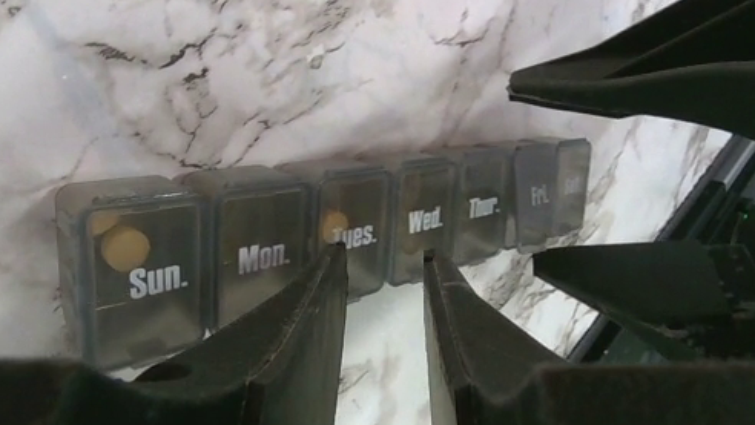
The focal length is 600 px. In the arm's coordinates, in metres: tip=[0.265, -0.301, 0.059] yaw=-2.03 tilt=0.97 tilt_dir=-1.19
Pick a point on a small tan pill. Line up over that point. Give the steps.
Small tan pill: pixel (123, 243)
Where the gripper would land: (333, 242)
Offset right in the picture ≈ -0.054 m
Offset up in the picture ≈ 0.012 m
Picture right, in the arm's axes = (cos(yaw), sin(yaw)) = (cos(-2.03), sin(-2.03)) = (-0.443, -0.896)
Picture up, in the arm's axes = (-sin(yaw), cos(yaw)) = (0.896, -0.443)
Move = offset right · picture right + offset up · picture up = -0.054 · (-0.443, -0.896) + 0.012 · (0.896, -0.443) = (0.035, 0.043) m
Goal = tip + move = (0.265, -0.301) + (0.035, 0.043) = (0.300, -0.258) m
Distance to move = √(0.035² + 0.043²) = 0.055 m
Lined up before moving (within 0.02 m)? 0.055 ≥ 0.02, so no
